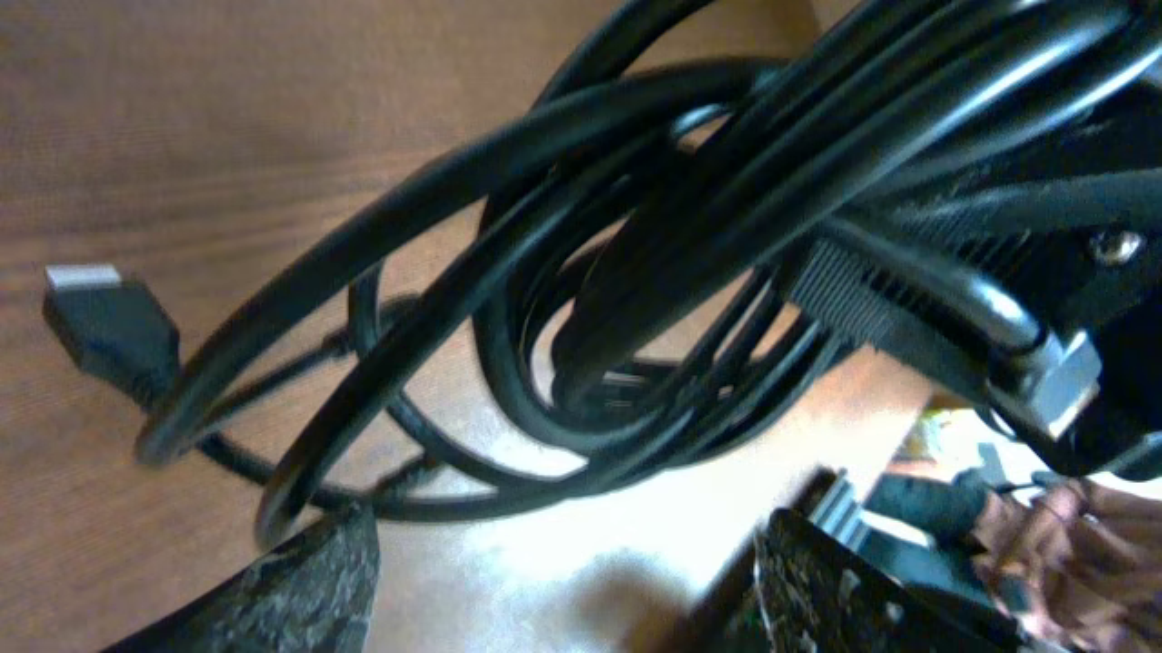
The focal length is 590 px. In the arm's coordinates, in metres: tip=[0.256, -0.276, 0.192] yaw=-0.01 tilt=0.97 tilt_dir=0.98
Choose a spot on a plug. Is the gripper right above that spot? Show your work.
Plug: at (115, 329)
Going straight down, the gripper lands at: (273, 517)
Error right in the image ≈ -0.065 m
Error up in the image ≈ 0.042 m
Image right, in the arm's axes = (cos(yaw), sin(yaw)) = (cos(-0.01), sin(-0.01)) = (1.000, -0.010)
Image up, in the arm's axes = (-sin(yaw), cos(yaw)) = (0.010, 1.000)
Move = error right × image right + error up × image up = -0.065 × (1.000, -0.010) + 0.042 × (0.010, 1.000) = (-0.065, 0.043) m
New position = tip + move = (0.256, -0.276) + (-0.065, 0.043) = (0.191, -0.233) m
Length of the move = √((-0.065)² + 0.043²) = 0.078 m
Lined up (within 0.02 m)? 0.078 ≥ 0.02, so no
